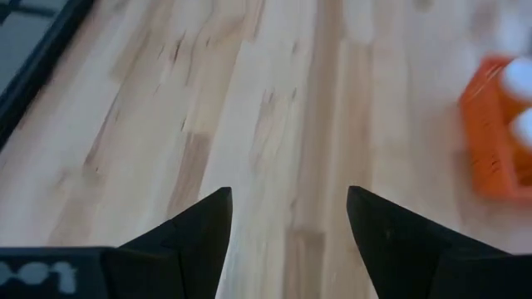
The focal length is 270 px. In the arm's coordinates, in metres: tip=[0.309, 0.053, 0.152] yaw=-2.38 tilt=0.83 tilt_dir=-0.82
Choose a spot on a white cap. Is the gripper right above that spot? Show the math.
White cap: pixel (516, 78)
Going straight down, the gripper lands at: (278, 252)
Gap right in the image ≈ 0.228 m
Gap up in the image ≈ 0.148 m
Image right, in the arm's axes = (cos(yaw), sin(yaw)) = (cos(-2.38), sin(-2.38)) = (-0.724, -0.690)
Image up, in the arm's axes = (-sin(yaw), cos(yaw)) = (0.690, -0.724)
Move = gap right · image right + gap up · image up = 0.228 · (-0.724, -0.690) + 0.148 · (0.690, -0.724) = (-0.063, -0.264) m
Goal = tip + move = (0.309, 0.053) + (-0.063, -0.264) = (0.246, -0.211) m
Distance to move = √((-0.063)² + (-0.264)²) = 0.271 m
Lined up (within 0.02 m)? 0.271 ≥ 0.02, so no
